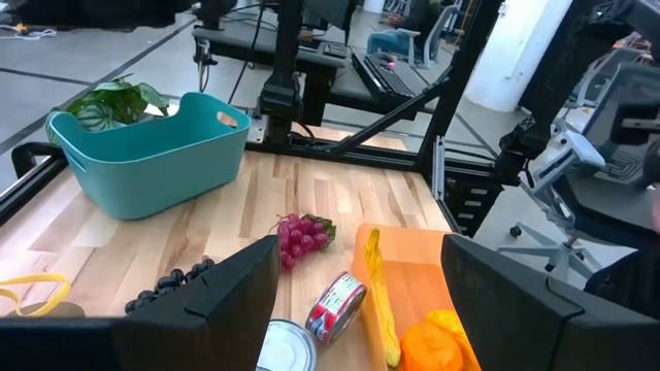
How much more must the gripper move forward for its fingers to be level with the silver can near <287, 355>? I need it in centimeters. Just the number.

18.0

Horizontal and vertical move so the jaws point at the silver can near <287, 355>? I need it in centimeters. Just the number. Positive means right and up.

-6.0, -23.7

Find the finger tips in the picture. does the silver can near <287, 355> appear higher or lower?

lower

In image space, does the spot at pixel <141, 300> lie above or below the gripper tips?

below

